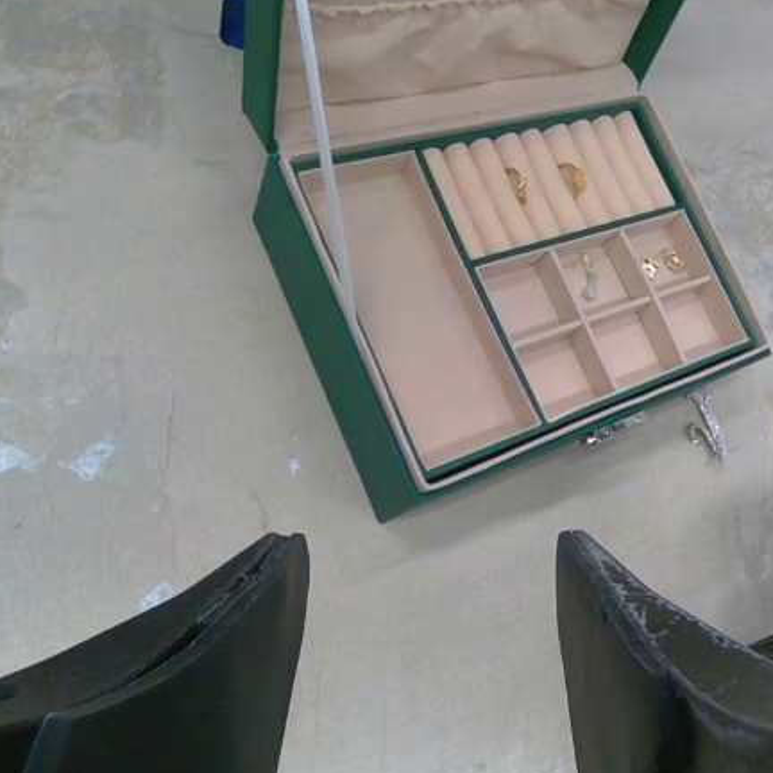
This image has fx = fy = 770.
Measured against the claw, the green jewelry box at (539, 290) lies right.
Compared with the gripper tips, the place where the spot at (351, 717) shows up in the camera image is lower.
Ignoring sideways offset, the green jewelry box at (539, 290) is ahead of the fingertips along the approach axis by 23.6 centimetres.
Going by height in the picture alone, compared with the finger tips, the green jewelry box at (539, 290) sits higher.
